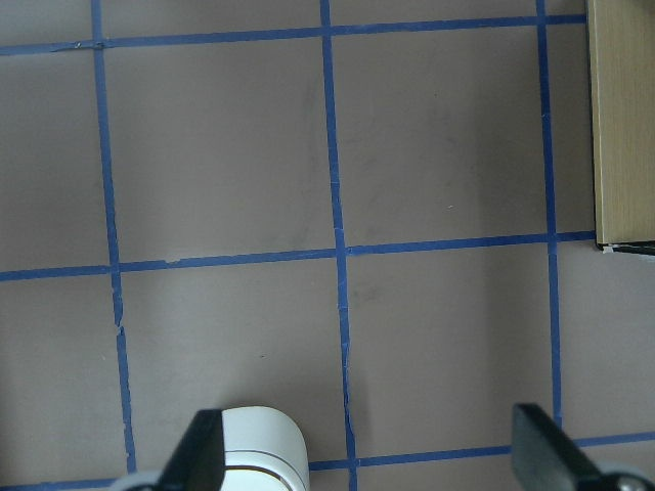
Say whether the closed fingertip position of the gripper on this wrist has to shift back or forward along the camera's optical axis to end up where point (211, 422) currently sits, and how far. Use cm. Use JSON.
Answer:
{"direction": "back", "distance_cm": 2.6}

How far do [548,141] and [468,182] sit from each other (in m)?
0.100

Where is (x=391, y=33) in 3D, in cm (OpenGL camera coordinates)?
(6.2, 22.5, -50.8)

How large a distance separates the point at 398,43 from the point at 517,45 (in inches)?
5.13

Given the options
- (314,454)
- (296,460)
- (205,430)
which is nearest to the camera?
(205,430)

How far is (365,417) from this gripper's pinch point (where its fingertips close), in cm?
39.7

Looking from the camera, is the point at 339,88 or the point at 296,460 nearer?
the point at 296,460

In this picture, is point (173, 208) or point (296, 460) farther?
point (173, 208)

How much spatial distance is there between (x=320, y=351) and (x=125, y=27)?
40.5 centimetres

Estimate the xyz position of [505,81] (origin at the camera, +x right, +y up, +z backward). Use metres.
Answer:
(0.187, 0.176, -0.516)

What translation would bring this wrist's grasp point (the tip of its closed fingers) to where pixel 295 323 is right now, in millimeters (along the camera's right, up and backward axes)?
(-53, -30, -362)

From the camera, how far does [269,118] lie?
50.7 cm

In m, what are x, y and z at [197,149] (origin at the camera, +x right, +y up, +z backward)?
(-0.146, 0.099, -0.506)

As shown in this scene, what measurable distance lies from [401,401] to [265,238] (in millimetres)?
238

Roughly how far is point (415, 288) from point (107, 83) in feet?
1.298

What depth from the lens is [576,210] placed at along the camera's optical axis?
0.527 meters

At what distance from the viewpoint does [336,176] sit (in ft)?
1.687

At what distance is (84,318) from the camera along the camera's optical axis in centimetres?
51.1

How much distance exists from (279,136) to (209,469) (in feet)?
1.381

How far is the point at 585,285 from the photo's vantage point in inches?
20.98

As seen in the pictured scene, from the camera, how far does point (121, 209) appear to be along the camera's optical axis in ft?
1.657

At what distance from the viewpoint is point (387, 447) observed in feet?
1.754

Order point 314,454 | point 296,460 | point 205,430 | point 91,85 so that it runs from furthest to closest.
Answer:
point 314,454 → point 91,85 → point 296,460 → point 205,430

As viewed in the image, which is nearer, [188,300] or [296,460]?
[296,460]

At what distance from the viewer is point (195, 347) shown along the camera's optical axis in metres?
0.519

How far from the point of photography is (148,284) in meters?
0.512

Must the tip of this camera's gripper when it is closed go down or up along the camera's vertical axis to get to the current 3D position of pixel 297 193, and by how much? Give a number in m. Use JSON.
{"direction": "up", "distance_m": 0.113}
